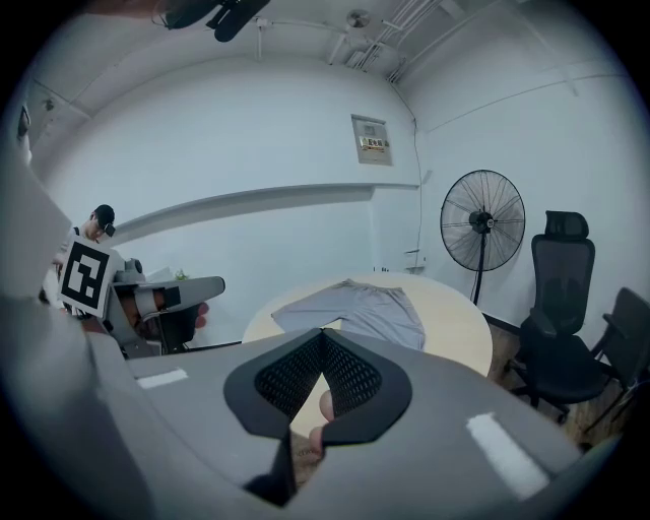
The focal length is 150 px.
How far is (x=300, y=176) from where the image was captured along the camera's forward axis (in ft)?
3.792

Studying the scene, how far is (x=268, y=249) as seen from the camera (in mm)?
1282

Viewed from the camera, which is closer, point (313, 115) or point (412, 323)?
point (412, 323)

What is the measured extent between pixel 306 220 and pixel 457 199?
4.056 ft

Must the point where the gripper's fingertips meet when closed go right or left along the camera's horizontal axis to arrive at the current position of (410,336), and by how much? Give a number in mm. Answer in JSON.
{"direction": "right", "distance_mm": 281}

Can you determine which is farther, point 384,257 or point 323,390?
point 384,257

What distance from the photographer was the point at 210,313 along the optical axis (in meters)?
1.173

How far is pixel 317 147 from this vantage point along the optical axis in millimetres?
1165

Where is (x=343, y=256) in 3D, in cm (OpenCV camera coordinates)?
(18.4, 3.9, 152.9)

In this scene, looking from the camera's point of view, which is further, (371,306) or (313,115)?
(313,115)

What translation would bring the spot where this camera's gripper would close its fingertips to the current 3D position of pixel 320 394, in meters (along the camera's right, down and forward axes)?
(-0.005, 0.296, 0.189)

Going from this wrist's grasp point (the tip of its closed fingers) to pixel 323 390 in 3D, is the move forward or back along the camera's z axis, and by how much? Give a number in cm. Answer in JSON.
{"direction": "forward", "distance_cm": 19.9}

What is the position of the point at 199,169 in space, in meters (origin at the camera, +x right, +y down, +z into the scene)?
(-0.973, -0.645, 0.894)

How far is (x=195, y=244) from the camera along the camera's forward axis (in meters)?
1.064

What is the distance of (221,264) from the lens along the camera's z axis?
3.817 ft

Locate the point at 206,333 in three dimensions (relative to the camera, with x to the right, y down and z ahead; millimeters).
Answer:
(-1165, 797, 1173)

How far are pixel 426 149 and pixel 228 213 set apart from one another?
2184mm

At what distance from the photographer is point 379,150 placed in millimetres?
1370

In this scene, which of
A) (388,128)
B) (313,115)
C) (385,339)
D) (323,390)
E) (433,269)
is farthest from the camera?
(433,269)

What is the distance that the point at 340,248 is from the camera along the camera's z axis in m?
1.506

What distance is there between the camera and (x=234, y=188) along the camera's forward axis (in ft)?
3.299

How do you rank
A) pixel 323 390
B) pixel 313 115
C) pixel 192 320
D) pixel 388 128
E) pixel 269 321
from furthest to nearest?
pixel 388 128 → pixel 313 115 → pixel 269 321 → pixel 323 390 → pixel 192 320

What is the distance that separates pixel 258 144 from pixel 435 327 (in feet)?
5.087

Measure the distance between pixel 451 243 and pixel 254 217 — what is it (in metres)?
1.584

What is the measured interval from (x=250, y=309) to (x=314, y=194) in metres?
1.221

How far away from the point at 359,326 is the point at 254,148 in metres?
1.376

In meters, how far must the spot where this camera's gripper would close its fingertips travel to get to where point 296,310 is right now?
0.629
